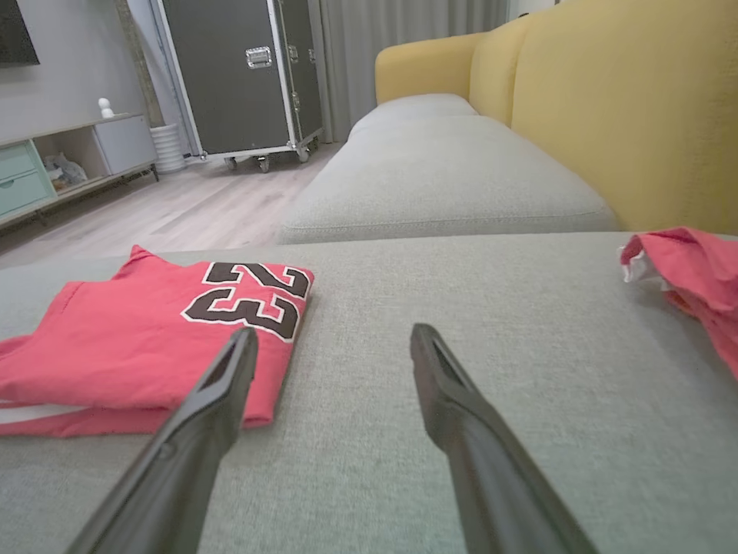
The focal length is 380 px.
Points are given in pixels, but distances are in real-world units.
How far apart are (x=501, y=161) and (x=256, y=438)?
0.735 metres

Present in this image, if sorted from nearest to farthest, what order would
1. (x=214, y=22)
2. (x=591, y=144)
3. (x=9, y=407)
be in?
1. (x=9, y=407)
2. (x=591, y=144)
3. (x=214, y=22)

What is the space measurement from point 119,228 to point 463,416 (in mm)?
2236

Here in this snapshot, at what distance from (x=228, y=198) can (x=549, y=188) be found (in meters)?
1.891

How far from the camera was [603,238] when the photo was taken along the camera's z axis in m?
0.412

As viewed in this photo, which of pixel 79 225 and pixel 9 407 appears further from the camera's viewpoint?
pixel 79 225

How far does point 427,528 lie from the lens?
0.502ft

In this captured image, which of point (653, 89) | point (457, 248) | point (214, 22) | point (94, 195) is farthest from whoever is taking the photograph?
point (94, 195)

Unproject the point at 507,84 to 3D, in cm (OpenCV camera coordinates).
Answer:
(51.1, -71.5, 151.9)

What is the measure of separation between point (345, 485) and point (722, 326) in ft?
0.666

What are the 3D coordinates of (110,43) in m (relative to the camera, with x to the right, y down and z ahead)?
(-1.984, -1.804, 2.799)

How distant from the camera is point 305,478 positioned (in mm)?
173

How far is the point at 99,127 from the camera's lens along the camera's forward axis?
2.288 m

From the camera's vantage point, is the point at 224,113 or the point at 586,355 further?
the point at 224,113

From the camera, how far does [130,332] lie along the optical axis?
22.4 cm

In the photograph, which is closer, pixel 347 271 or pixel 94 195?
pixel 347 271

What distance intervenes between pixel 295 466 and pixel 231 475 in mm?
32

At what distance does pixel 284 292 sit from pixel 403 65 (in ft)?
8.801

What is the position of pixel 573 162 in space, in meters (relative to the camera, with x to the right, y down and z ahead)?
(0.422, -0.235, 0.847)

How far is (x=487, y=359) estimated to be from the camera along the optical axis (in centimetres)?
23.5

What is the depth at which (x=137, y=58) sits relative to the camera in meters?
2.880

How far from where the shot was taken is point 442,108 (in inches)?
71.65

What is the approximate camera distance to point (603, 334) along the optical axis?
0.833 ft
